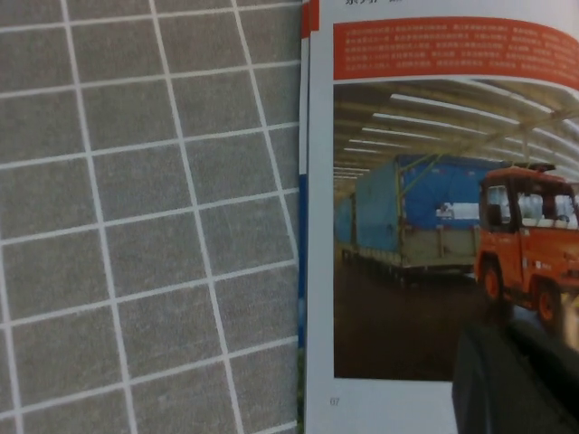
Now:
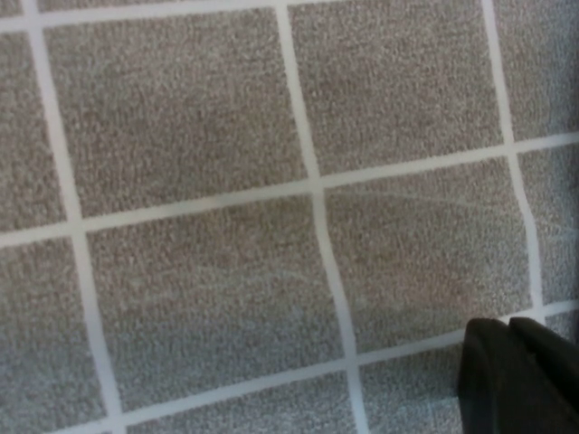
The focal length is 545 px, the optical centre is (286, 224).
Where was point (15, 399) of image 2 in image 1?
[55, 228]
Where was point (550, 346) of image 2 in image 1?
on the gripper
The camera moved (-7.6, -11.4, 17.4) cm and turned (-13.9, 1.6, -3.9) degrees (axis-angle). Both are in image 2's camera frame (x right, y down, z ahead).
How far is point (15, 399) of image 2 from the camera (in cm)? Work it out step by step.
In image 1: (55, 228)
Lens distortion: small
Without the rotation = (55, 228) rotated by (13.9, -1.6, 3.9) degrees = (34, 75)
Shift in y = 75 - 399 = -324 px
Pixels from centre = 75 - 224 = -149 px
Depth = (focal length × move down - pixels from centre × move ahead) / shift = (545 × (-11.4) - (-149) × 17.4) / (-324) = (-6213 - (-2592.6)) / (-324) = -3620.4 / (-324) = 11.2 cm
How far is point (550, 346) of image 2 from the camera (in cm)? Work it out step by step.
In image 1: it moves with the camera, so can't triangulate
Depth ≈ 9.7 cm
